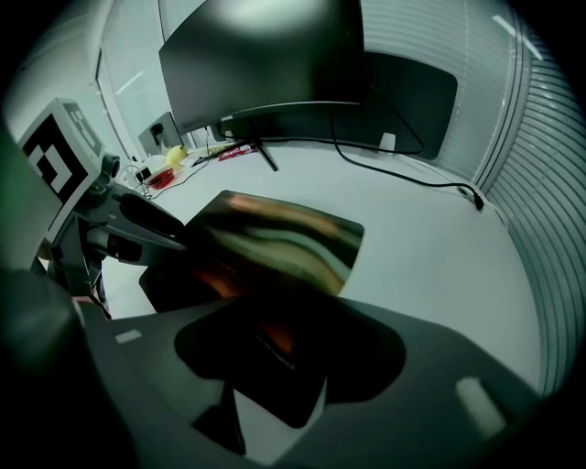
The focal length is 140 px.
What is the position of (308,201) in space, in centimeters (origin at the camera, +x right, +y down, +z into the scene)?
(2.2, -4.4, 19.6)

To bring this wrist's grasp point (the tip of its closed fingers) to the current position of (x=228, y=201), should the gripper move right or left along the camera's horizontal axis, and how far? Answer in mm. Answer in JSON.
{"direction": "left", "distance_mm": 100}

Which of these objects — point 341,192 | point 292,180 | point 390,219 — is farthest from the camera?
point 292,180

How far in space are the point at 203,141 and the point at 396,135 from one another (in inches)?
30.48

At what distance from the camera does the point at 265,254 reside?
0.14m

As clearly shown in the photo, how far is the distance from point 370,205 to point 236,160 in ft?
1.13

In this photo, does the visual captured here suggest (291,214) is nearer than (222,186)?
Yes

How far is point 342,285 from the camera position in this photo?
0.379 feet

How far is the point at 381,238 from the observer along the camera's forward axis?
0.14 metres

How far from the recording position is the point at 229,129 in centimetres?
42.2

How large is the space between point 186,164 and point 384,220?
0.56 meters

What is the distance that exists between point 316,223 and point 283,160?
214 millimetres

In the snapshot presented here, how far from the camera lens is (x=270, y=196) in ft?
0.70

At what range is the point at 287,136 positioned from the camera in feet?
1.28

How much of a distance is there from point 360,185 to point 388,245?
120mm

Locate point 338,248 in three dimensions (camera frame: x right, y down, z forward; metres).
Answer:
(0.047, 0.017, 0.139)

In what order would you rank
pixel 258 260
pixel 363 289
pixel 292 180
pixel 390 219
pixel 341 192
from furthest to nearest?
1. pixel 292 180
2. pixel 341 192
3. pixel 390 219
4. pixel 258 260
5. pixel 363 289

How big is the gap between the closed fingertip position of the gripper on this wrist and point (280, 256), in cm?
4.5

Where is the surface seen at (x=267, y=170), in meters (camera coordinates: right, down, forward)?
(-0.052, -0.129, 0.274)

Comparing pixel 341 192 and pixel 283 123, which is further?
pixel 283 123

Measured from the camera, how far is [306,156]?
0.30 metres

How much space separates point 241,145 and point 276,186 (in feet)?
0.85

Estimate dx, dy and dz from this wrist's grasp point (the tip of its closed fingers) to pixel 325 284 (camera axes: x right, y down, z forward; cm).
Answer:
(3.6, -0.7, 1.1)

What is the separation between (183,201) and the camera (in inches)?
9.44

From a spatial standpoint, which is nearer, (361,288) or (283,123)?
(361,288)

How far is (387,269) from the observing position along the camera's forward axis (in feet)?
0.39
